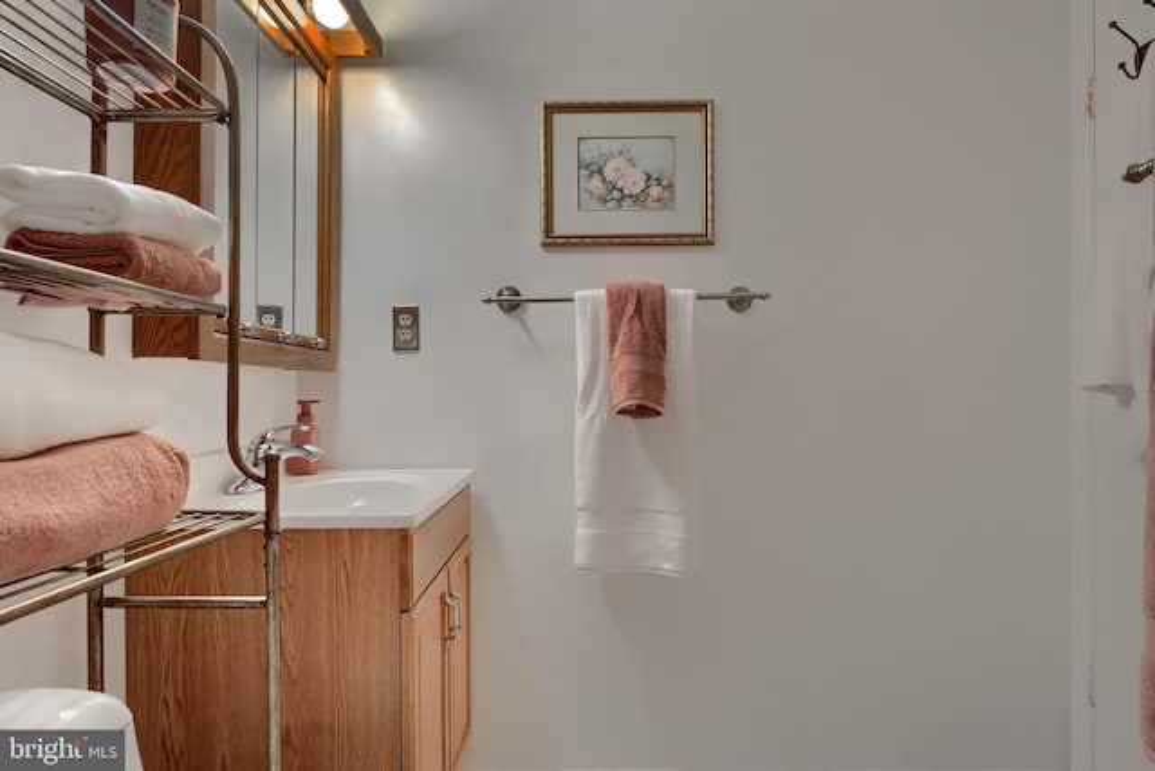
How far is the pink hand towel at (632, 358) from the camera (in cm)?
170.7
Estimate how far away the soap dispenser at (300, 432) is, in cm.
175.2
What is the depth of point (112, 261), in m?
0.753
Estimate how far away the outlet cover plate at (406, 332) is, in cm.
188.8
